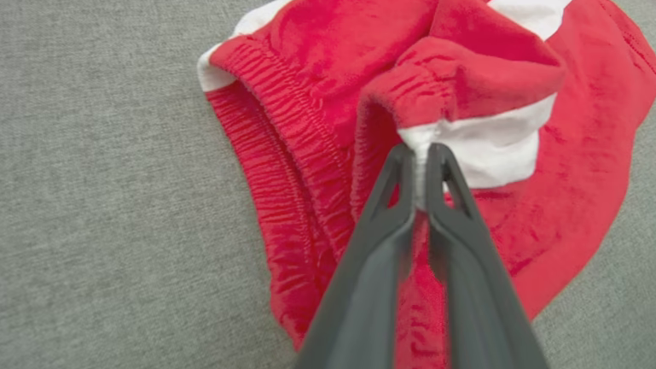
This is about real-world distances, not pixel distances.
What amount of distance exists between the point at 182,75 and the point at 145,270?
0.077m

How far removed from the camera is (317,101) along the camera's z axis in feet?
0.532

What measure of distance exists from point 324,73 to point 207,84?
4.5cm

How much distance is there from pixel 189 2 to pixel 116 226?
105mm

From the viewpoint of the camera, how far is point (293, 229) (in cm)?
15.9

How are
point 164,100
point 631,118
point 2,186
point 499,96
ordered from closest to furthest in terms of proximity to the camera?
point 499,96 → point 2,186 → point 164,100 → point 631,118

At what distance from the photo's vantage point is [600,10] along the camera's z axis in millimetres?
240

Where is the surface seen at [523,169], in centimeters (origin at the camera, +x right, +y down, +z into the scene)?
(6.5, -0.4, 13.0)

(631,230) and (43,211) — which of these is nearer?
(43,211)

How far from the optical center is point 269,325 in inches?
6.06

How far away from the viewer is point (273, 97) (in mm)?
159

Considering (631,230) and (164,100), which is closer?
(164,100)

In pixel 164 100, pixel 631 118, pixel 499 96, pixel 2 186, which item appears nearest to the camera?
pixel 499 96

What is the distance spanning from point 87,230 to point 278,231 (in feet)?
0.198

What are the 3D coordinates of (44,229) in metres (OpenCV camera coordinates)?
(-0.088, 0.013, 0.149)

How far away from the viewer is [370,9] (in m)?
0.182

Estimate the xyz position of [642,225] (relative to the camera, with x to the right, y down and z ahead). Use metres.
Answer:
(0.179, 0.026, 0.212)

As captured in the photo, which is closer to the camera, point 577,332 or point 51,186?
point 51,186

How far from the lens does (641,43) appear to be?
254mm

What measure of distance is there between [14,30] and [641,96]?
0.324 m

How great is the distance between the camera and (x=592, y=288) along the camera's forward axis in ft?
0.626

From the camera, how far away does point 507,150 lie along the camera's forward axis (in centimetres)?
12.5

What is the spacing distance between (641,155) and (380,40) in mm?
189
